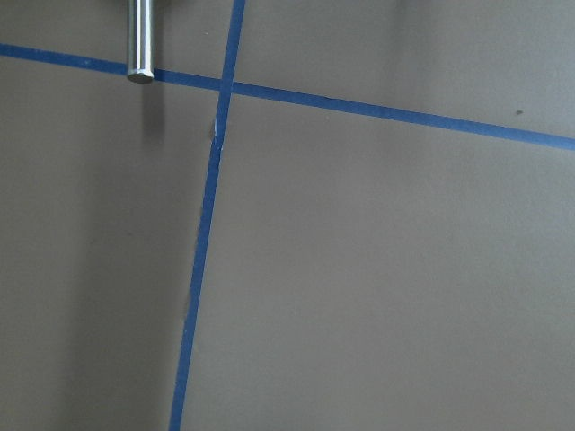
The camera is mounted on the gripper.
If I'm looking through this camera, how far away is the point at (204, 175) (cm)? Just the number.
35.8
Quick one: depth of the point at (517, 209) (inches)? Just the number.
14.7
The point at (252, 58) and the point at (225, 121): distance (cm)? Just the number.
5.9
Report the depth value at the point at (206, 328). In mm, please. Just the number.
363
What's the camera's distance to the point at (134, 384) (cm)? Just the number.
36.2
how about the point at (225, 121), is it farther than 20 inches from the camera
No
